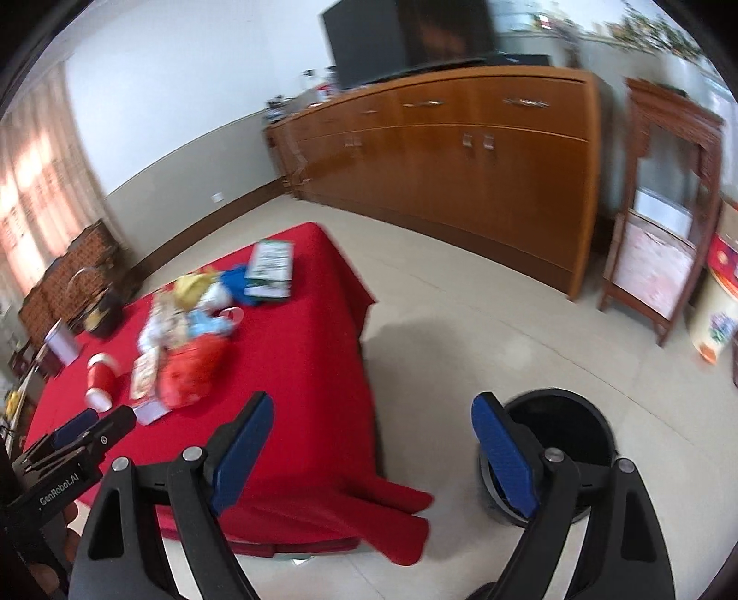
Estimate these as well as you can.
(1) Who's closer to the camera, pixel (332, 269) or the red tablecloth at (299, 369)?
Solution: The red tablecloth at (299, 369) is closer to the camera.
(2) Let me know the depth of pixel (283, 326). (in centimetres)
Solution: That's 33 centimetres.
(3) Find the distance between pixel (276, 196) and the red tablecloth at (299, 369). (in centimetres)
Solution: roughly 291 centimetres
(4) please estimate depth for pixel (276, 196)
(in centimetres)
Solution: Approximately 270 centimetres.
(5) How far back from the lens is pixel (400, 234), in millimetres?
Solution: 1410 millimetres.
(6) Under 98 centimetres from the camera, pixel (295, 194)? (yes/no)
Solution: no
